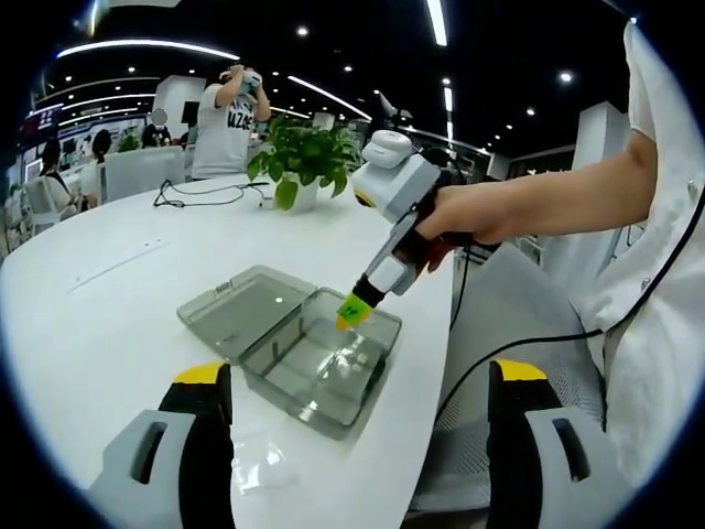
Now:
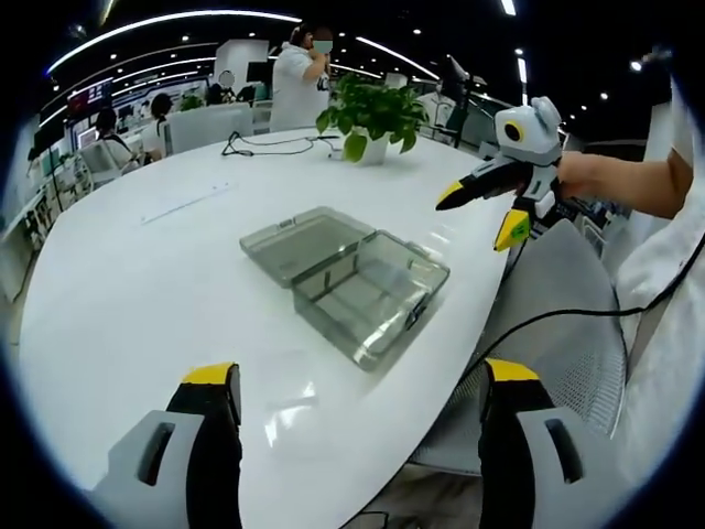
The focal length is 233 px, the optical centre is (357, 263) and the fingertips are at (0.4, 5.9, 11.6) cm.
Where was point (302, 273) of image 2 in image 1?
[249, 348]
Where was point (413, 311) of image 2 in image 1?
[374, 370]
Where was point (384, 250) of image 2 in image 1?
[330, 308]
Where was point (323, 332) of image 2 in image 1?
[282, 407]
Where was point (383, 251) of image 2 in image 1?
[329, 310]
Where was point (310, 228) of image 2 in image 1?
[247, 290]
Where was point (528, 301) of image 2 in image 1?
[483, 333]
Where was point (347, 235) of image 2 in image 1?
[288, 296]
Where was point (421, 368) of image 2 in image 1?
[393, 424]
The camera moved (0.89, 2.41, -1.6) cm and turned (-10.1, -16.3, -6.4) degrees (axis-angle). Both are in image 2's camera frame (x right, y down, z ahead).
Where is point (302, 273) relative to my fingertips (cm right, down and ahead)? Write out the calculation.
Same point in image 1: (249, 348)
Lens distortion: too large to triangulate
Estimated depth ~ 23.9 cm
Right of the camera ~ -5.8 cm
Down from the camera ~ 1.1 cm
Offset = (right, down, depth) - fingertips = (-5.8, 1.1, 23.9) - (0.4, 5.9, 11.6) = (-6.2, -4.8, 12.3) cm
Would the fingertips close on that exact spot? no
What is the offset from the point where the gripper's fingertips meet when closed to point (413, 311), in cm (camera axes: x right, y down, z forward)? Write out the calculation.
Same point in image 1: (374, 370)
Lens distortion: too large to triangulate
Estimated depth ~ 22.1 cm
Right of the camera ~ 5.5 cm
Down from the camera ~ 4.7 cm
Offset = (right, down, depth) - fingertips = (5.5, 4.7, 22.1) - (0.4, 5.9, 11.6) = (5.1, -1.2, 10.5) cm
Would the fingertips close on that exact spot? no
